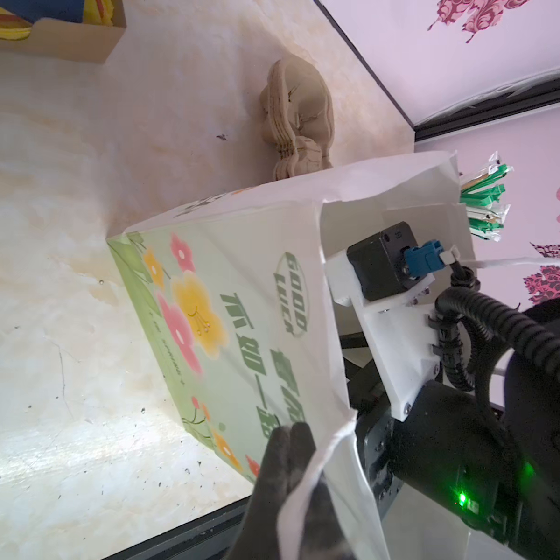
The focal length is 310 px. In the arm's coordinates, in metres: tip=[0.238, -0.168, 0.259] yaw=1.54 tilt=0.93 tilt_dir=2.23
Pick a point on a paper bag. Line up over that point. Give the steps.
Paper bag: at (265, 362)
Going straight down, the gripper lands at: (71, 347)
Offset right in the image: about 0.026 m
Offset up in the image: about 0.015 m (measured in the arm's xy plane; from this camera angle, the point appears below the landing spot)
Image right, in the arm's axes = (cos(yaw), sin(yaw)) = (cos(1.54), sin(1.54)) = (0.031, 1.000)
Image up, in the arm's axes = (-sin(yaw), cos(yaw)) = (-1.000, 0.031)
Move = offset right * image right + offset up * image up = 0.026 * (0.031, 1.000) + 0.015 * (-1.000, 0.031) = (-0.014, 0.026) m
Target = tip + move = (0.238, -0.168) + (-0.014, 0.026) = (0.224, -0.142) m
Length of the move = sqrt((-0.014)^2 + 0.026^2) = 0.030 m
Lined up before the move (within 0.02 m)? 0.030 >= 0.02, so no
